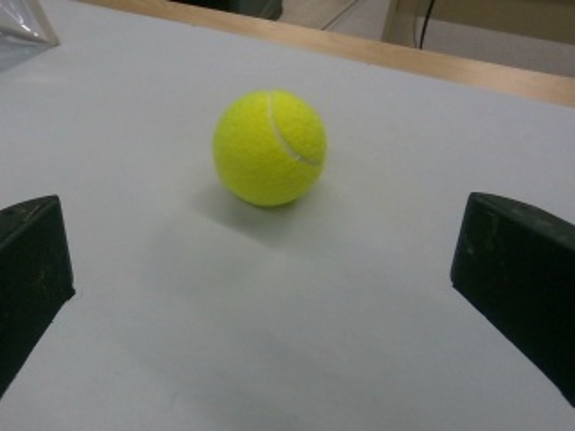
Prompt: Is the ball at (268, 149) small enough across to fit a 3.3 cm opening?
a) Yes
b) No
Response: b) No

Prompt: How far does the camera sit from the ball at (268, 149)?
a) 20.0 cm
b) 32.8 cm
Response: a) 20.0 cm

